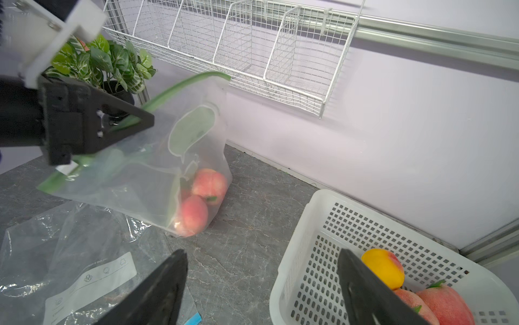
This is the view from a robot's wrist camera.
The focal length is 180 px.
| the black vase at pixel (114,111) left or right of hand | Left. |
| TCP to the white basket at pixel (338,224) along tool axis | 10 inches. |
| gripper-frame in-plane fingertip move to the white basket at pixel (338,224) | 7 inches right, 9 inches down. |
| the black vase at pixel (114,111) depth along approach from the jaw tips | 5 inches. |
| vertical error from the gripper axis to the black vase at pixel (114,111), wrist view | 2 inches up. |
